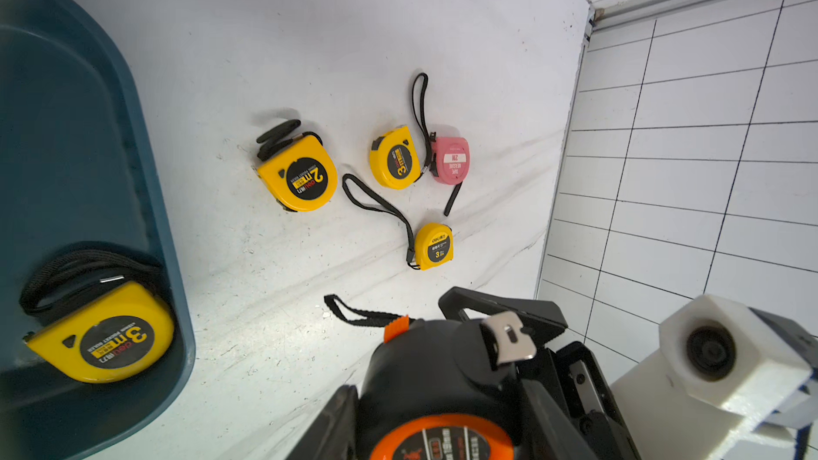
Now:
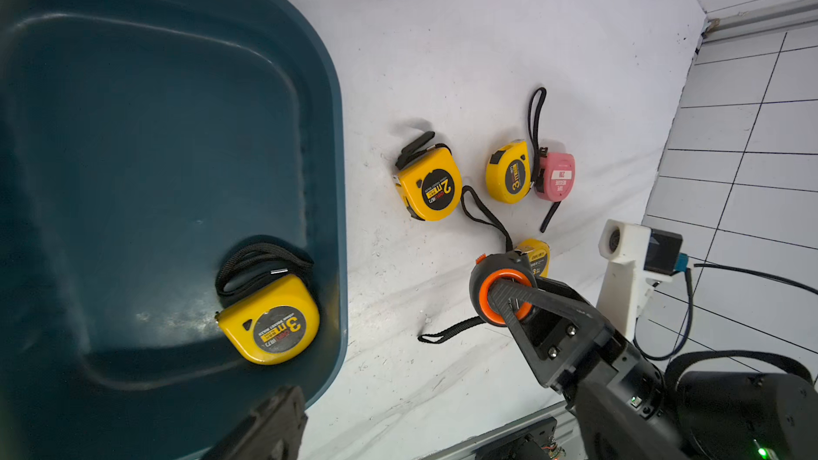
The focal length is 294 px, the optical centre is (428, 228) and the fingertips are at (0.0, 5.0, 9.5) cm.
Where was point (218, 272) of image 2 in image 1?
[23, 287]
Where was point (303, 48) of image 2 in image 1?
[80, 27]
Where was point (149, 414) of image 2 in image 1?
out of view
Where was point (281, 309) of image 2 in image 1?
[116, 319]
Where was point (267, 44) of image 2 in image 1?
[49, 25]
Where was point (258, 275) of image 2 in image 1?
[86, 285]
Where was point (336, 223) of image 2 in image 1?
[157, 228]
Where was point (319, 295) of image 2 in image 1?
[171, 299]
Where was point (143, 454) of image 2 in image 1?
out of view
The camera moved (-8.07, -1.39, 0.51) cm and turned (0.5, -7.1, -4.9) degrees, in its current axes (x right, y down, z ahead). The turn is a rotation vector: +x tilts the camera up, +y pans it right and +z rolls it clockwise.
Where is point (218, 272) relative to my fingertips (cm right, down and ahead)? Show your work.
Match in image 1: (23, 287)
Lens distortion: small
Without the rotation = (23, 287) rotated by (-0.5, 7.1, 4.9) degrees = (110, 253)
Shift in x = 110 - 218 = -108 px
Pixels from centre = 110 - 428 = -318 px
Depth = (focal length * move right - pixels from centre * move ahead) / shift = (294 * (-8.07) - (-318) * 0.51) / (-108) = (-2372.58 - (-162.18)) / (-108) = -2210.4 / (-108) = 20.5 cm
Right of the camera ≈ -14.8 cm
Down from the camera ≈ 2.8 cm
From the fingertips = (right, down, depth) - fingertips = (-14.8, 2.8, 20.5) - (0.0, 5.0, 9.5) = (-14.8, -2.2, 11.0) cm
Would closing now pinch that exact spot? no
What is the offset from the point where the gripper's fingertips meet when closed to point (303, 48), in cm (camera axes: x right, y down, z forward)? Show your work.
Match in image 1: (80, 27)
Lens distortion: small
Without the rotation = (80, 27) rotated by (-0.5, 7.1, 4.9) degrees = (173, 30)
Shift in x = 173 - 303 = -130 px
Pixels from centre = 173 - 428 = -255 px
Depth = (focal length * move right - pixels from centre * move ahead) / shift = (294 * (-8.07) - (-255) * 0.51) / (-130) = (-2372.58 - (-130.05)) / (-130) = -2242.53 / (-130) = 17.3 cm
Right of the camera ≈ -7.4 cm
Down from the camera ≈ -10.1 cm
From the fingertips = (right, down, depth) - fingertips = (-7.4, -10.1, 17.3) - (0.0, 5.0, 9.5) = (-7.4, -15.1, 7.8) cm
Would closing now pinch that exact spot? no
